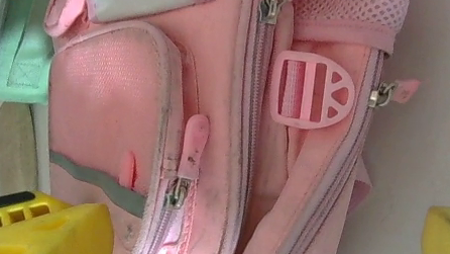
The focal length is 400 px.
Relative to the backpack at (227, 8), tell me if the grey strip at (126, 198) is right or left in the image.
left
To narrow the gap to the backpack at (227, 8), which vertical direction should the gripper move in the picture?
up
Going by the picture alone, is the grey strip at (126, 198) up or down from the backpack at (227, 8)? One word.
down
